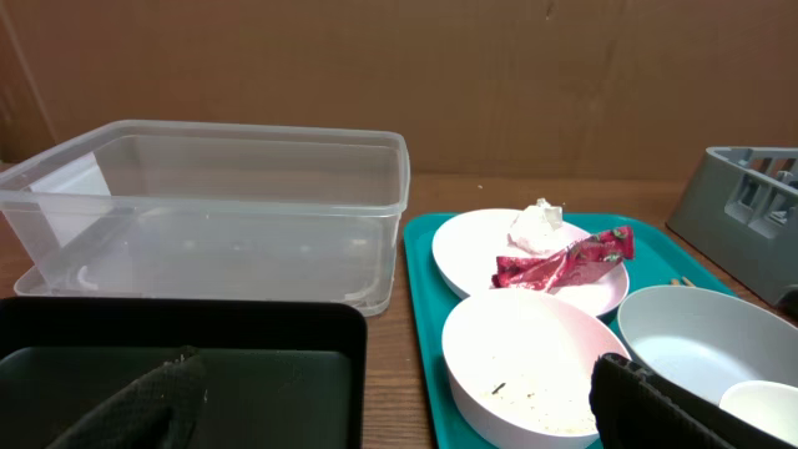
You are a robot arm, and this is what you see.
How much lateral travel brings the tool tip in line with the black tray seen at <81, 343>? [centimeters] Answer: 23.5 centimeters left
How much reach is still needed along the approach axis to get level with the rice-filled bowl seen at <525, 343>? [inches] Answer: 6.5 inches
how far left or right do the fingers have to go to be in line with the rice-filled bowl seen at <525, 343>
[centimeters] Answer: 9.5 centimeters right
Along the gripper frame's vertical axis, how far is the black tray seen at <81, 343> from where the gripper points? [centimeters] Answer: 13.6 centimeters down
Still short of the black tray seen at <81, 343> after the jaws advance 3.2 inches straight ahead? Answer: yes
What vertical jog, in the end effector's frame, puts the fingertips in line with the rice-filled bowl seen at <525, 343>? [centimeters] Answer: 14.1 centimeters down
